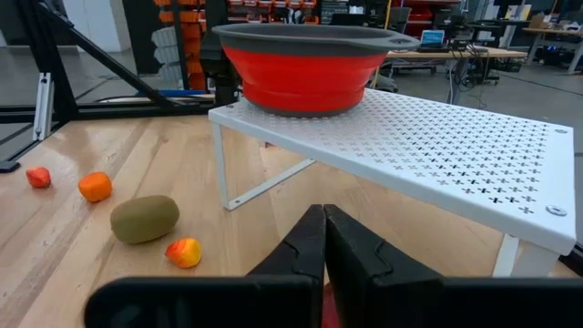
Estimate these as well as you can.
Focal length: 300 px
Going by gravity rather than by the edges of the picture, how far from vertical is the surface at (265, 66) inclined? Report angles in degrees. 25
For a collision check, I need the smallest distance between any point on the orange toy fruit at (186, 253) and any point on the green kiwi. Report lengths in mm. 31
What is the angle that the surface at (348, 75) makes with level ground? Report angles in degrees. 64
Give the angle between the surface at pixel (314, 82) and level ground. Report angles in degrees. 65
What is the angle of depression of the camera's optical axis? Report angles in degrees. 29
